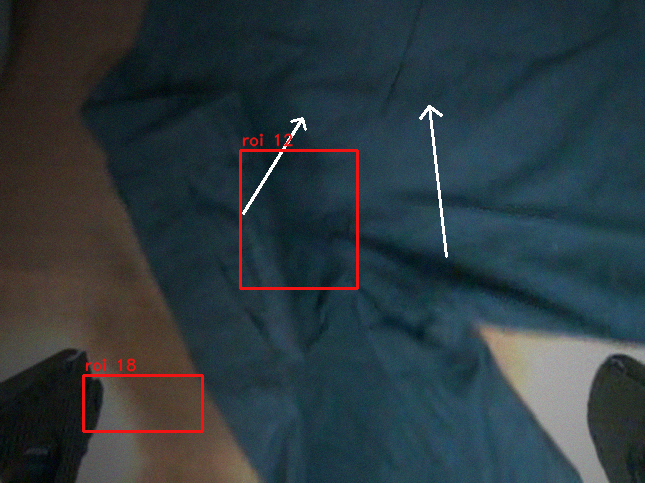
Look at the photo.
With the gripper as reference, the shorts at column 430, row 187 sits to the right.
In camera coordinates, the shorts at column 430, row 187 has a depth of 0.447 metres.
